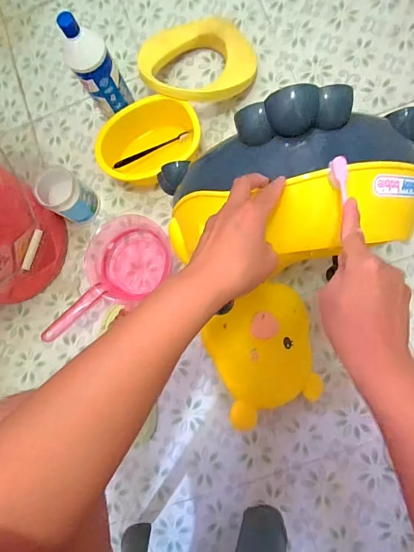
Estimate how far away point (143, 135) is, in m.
0.69
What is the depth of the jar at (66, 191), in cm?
72.5
